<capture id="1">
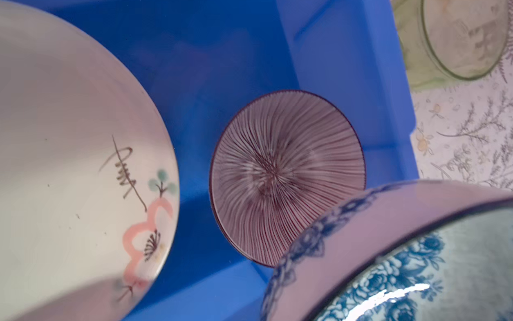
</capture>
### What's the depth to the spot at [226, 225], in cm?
Approximately 18.0 centimeters.

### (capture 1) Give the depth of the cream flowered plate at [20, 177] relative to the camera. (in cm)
It's roughly 17.2 centimeters from the lens.

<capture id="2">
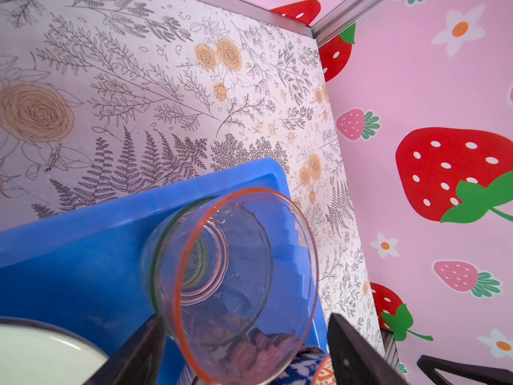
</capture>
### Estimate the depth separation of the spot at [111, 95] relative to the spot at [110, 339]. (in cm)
2.9 centimeters farther.

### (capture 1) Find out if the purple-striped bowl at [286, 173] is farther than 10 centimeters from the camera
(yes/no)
yes

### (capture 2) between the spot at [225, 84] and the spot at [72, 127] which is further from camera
That's the spot at [225, 84].

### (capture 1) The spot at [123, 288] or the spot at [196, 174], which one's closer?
Going with the spot at [123, 288].

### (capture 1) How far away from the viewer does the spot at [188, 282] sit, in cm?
Roughly 22.3 centimeters from the viewpoint.

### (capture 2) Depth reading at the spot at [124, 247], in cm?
17.2 centimeters, roughly.

